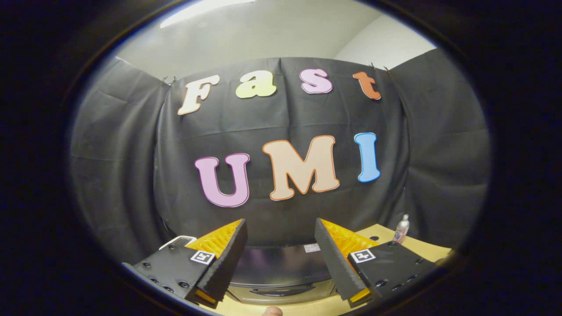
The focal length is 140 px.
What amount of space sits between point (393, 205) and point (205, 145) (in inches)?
47.49

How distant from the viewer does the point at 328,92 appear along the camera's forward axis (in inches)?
26.76

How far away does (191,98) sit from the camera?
0.620 m

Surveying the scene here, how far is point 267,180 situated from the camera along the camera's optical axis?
64.4 cm

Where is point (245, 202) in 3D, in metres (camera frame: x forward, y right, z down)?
(0.633, -0.181, 0.211)

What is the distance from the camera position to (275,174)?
2.112 ft

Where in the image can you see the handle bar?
[279,292]

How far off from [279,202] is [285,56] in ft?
3.276

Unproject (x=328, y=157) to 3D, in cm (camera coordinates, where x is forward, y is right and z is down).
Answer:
(66.7, 21.1, -3.2)

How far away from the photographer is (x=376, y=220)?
0.702m

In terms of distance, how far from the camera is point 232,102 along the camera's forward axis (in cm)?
63.7

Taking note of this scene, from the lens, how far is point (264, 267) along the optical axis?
413 millimetres

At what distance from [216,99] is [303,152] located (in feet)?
1.817

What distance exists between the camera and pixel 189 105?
0.621 m

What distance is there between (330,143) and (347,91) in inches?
15.78
